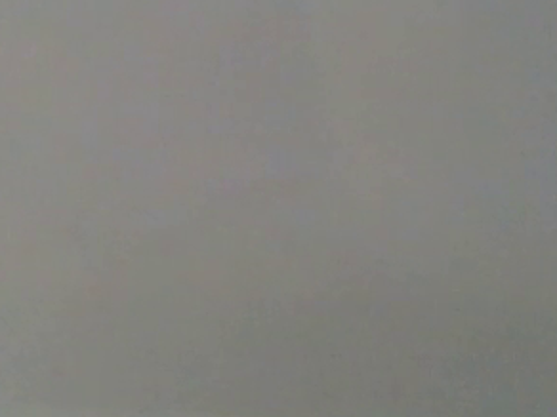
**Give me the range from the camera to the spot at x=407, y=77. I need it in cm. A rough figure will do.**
about 18 centimeters

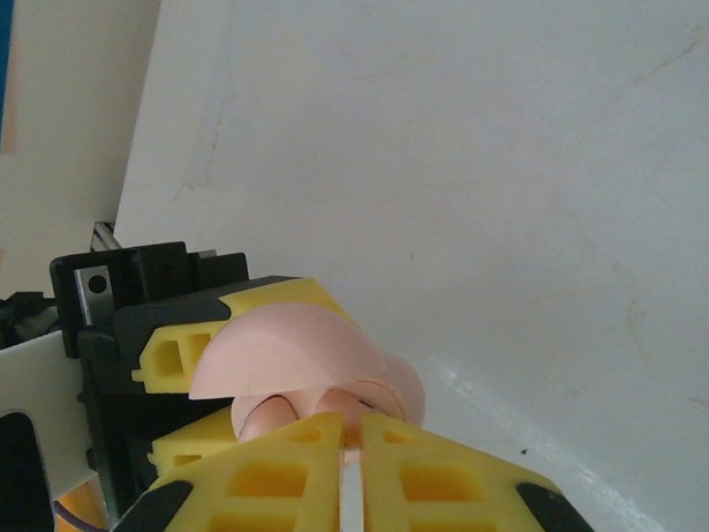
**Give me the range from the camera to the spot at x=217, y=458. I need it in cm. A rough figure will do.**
about 7 centimeters

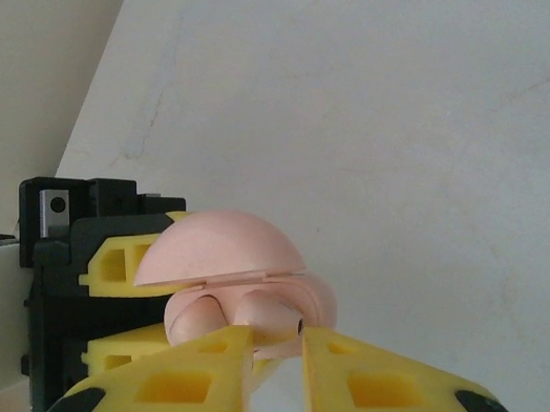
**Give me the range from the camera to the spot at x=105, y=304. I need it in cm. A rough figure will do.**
about 15 centimeters

